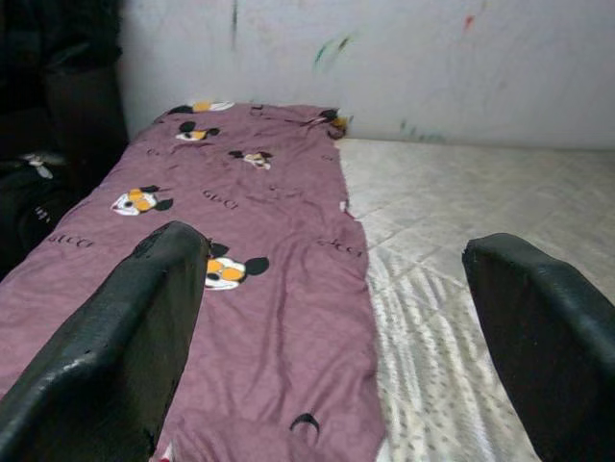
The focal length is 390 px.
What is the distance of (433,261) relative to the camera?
77.3 cm

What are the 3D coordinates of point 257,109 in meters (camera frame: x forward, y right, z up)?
(1.290, -0.165, 0.392)

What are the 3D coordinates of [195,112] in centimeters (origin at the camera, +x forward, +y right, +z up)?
(125.7, -35.8, 37.2)

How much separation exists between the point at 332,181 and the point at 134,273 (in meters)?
0.951

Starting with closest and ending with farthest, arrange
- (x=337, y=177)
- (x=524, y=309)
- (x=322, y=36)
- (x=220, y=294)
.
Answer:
(x=524, y=309) < (x=220, y=294) < (x=337, y=177) < (x=322, y=36)

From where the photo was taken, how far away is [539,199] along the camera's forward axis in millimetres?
1033

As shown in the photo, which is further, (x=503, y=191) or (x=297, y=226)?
(x=503, y=191)

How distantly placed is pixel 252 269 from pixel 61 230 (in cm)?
41.1

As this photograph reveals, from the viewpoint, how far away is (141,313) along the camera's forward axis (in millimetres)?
63

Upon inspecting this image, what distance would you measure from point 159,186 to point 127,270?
3.015ft

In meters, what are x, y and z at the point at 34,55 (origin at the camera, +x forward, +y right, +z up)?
(0.893, -0.620, 0.393)

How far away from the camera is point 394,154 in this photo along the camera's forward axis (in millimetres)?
1253

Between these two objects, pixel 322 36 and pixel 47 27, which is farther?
pixel 322 36

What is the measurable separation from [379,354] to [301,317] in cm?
12.6

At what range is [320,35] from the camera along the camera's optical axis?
1.220m

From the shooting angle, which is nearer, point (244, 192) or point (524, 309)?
point (524, 309)

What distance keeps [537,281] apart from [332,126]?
4.144 feet

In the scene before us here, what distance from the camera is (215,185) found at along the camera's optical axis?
37.11 inches

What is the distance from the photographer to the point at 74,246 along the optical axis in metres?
0.740

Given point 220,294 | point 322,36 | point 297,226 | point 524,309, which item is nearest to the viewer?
point 524,309

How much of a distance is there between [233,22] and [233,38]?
0.151ft

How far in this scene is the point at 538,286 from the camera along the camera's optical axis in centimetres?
7.2

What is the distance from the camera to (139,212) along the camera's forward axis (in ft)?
2.772
